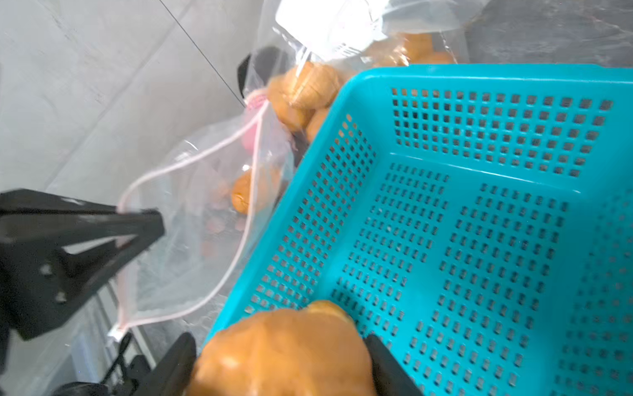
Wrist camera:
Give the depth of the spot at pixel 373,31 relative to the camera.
278 millimeters
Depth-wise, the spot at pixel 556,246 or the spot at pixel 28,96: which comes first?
The spot at pixel 556,246
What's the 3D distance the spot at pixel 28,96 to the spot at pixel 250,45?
410 millimeters
